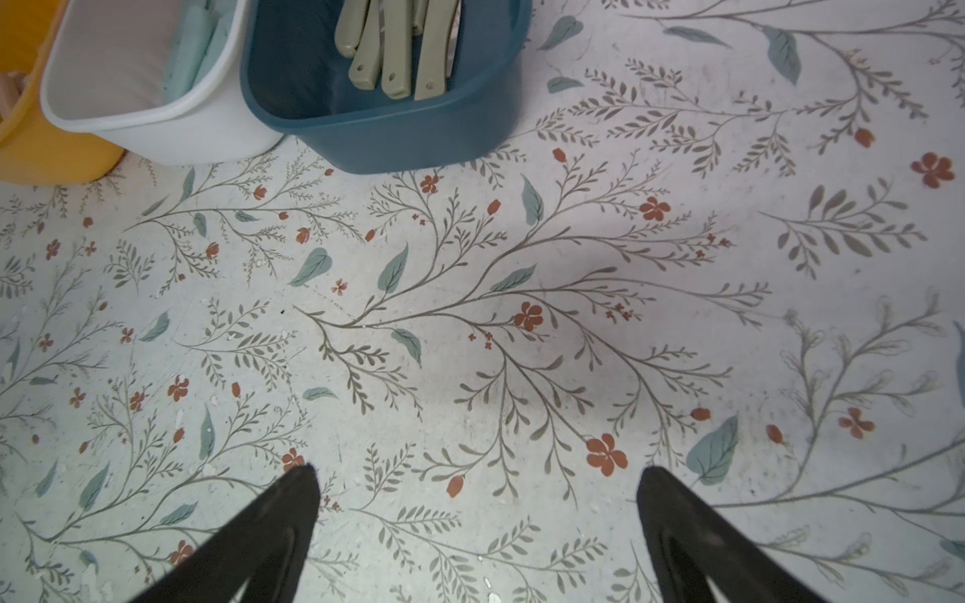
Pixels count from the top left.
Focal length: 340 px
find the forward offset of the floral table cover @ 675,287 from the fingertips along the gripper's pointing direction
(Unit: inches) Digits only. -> 4.1
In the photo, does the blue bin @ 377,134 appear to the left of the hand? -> yes
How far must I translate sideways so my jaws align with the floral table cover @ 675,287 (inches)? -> 4.2 to the right
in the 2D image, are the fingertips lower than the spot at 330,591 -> no
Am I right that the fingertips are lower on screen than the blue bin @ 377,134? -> yes
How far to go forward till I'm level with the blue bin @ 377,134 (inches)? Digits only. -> 5.4
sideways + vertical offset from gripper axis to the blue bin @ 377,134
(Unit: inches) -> 2.2 to the left / 3.1 up
